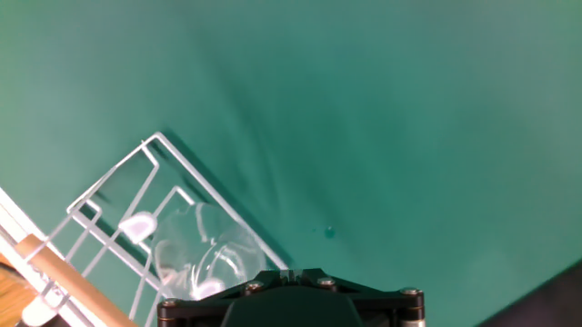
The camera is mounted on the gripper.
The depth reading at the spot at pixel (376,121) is 47 cm.
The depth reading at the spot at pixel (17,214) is 45 cm.
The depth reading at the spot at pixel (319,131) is 47 cm.
